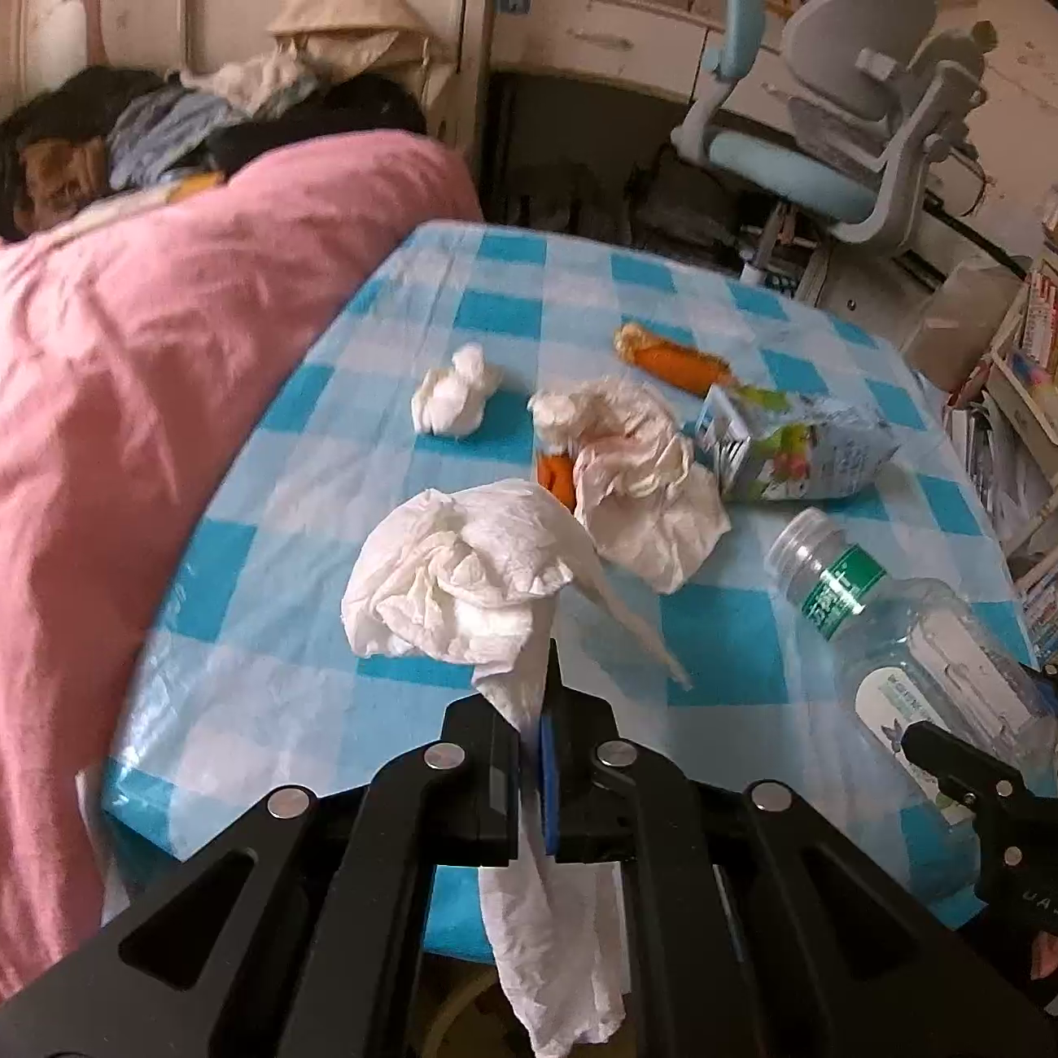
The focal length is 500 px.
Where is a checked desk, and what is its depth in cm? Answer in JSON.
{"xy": [276, 587], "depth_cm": 17.6}
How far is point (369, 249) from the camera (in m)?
0.344
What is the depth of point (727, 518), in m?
0.220
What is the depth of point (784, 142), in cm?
53.9
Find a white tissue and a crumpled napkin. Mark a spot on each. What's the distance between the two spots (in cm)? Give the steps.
White tissue: pixel (456, 578), depth ≈ 9.8 cm
Crumpled napkin: pixel (644, 487), depth ≈ 20.7 cm
Gap across the image ≈ 7.1 cm
Depth gap = 20.7 − 9.8 = 10.9 cm
Distance = √(gap across the image² + depth gap²) = √(7.1² + 10.9²) = 13.0 cm
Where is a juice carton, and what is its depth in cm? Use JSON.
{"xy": [789, 448], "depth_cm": 21.3}
